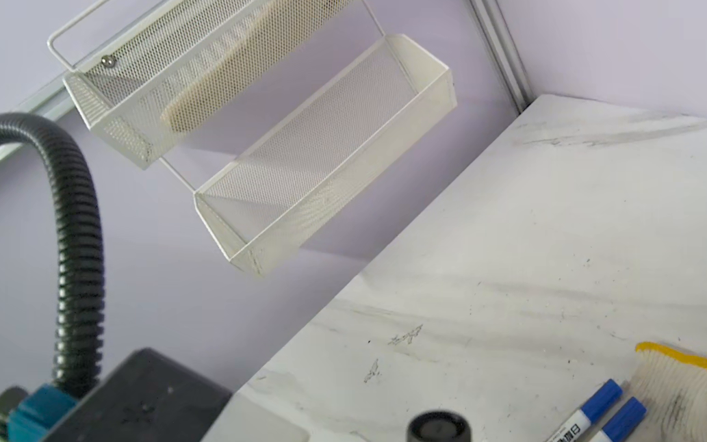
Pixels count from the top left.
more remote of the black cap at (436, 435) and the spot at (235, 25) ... The spot at (235, 25)
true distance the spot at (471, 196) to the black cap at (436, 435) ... 592 mm
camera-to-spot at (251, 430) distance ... 108 mm
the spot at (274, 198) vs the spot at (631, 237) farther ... The spot at (274, 198)
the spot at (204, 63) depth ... 468 mm
